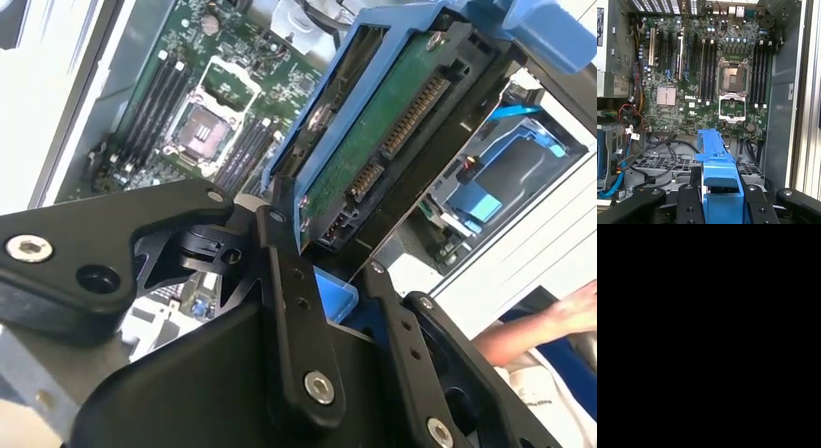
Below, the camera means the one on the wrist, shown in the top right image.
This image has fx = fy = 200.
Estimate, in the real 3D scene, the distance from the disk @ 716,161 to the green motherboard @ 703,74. 38.8 cm.
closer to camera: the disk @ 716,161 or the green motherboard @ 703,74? The disk.
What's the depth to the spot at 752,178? 43.4 cm.
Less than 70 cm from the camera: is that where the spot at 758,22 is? Yes.
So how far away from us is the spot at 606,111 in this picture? 41.9 cm.
